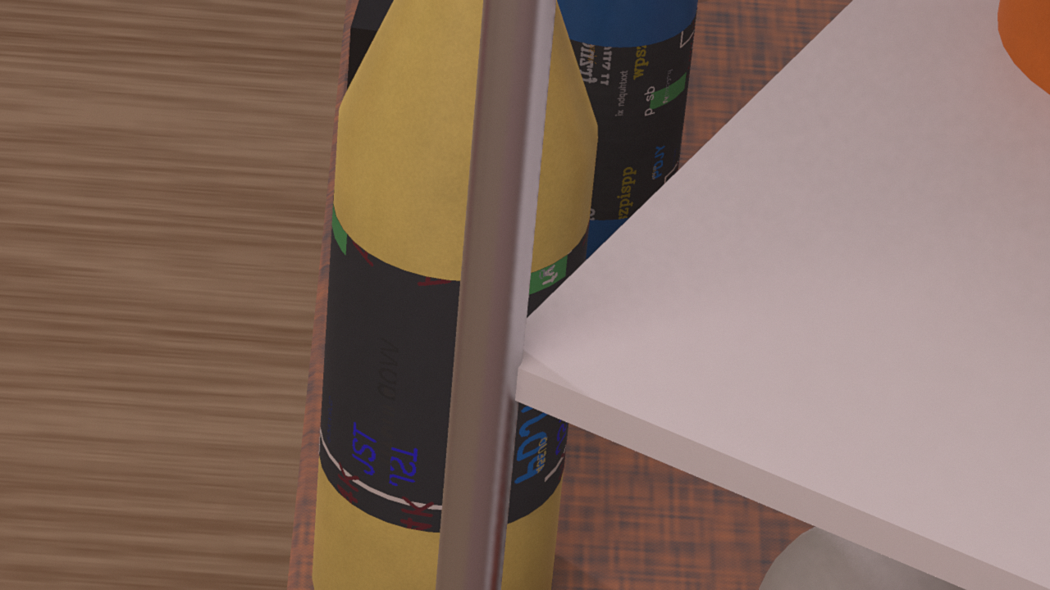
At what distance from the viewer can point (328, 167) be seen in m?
2.33

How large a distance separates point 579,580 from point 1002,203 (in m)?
0.21

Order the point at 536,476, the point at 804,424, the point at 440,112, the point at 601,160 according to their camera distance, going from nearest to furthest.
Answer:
the point at 804,424, the point at 440,112, the point at 536,476, the point at 601,160

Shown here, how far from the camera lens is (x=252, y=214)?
2288mm

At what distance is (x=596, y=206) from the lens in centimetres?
112.4

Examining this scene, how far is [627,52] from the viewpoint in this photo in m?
1.09

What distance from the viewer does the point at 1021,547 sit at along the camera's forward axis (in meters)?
0.76

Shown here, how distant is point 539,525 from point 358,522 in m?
0.04

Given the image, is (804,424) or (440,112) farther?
(440,112)

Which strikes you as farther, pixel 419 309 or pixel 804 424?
pixel 419 309

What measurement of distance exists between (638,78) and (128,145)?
1259 millimetres

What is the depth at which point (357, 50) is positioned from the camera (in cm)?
117.4

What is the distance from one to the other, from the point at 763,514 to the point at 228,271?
3.978 ft

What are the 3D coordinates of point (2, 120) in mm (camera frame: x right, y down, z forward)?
(-299, -100, 2343)

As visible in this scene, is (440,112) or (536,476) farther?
(536,476)

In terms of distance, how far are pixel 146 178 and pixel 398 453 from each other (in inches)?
53.57

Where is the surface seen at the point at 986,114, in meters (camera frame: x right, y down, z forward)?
(0.099, -0.039, 0.881)

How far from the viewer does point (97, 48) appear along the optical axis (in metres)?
2.41

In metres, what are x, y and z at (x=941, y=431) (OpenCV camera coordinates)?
(0.081, 0.026, 0.791)

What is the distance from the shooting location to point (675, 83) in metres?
1.11

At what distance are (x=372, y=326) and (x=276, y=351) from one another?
124.6 cm

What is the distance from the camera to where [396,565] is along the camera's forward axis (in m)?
0.98

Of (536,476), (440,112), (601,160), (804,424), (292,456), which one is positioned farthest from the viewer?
(292,456)
